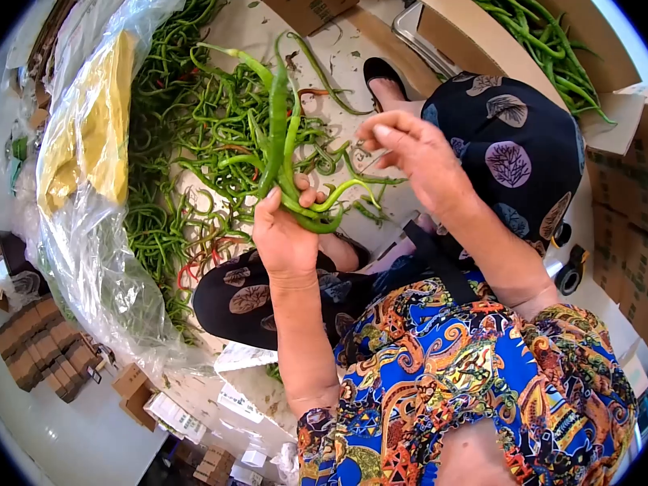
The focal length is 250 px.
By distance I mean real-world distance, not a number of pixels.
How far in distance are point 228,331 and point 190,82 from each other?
25.80 inches

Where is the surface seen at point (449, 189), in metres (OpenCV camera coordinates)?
(0.120, -0.051, 0.212)

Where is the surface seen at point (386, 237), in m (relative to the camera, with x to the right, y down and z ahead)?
(0.167, -0.016, 0.654)

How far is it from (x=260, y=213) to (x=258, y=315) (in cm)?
15.6

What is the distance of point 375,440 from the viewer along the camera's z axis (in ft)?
0.619

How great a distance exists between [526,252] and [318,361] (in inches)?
12.03

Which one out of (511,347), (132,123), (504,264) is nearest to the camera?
(511,347)

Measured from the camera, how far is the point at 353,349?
1.270ft

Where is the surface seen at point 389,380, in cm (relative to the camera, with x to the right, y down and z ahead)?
(7.2, 14.9, 23.4)

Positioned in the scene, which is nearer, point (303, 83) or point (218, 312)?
point (218, 312)

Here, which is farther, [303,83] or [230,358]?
[230,358]

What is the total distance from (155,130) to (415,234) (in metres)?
0.797

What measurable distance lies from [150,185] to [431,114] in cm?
83.3

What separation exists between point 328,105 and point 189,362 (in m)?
1.261

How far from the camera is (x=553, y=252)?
53.2 cm

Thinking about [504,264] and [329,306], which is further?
[329,306]

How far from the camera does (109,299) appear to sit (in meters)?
0.696

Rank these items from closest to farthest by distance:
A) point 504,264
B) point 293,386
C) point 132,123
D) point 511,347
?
1. point 511,347
2. point 504,264
3. point 293,386
4. point 132,123

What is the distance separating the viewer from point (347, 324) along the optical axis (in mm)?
420

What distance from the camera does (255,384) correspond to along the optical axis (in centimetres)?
77.8

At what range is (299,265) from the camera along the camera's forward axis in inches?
11.66

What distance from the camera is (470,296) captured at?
0.293 m

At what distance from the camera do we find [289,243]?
29.0 cm
